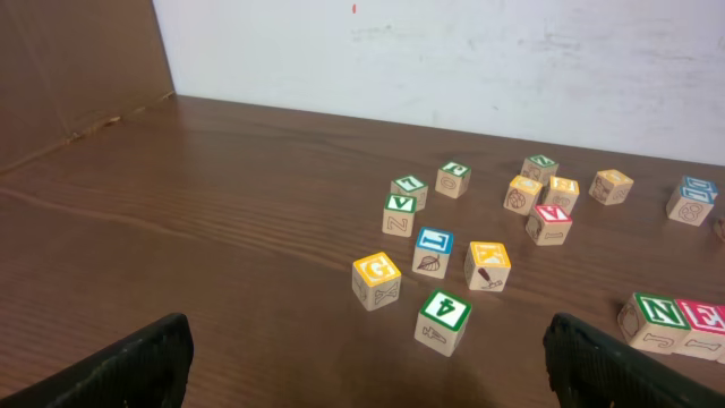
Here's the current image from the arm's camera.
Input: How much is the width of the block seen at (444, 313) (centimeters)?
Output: approx. 3.3 centimetres
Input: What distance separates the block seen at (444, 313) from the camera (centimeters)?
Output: approx. 26.2 centimetres
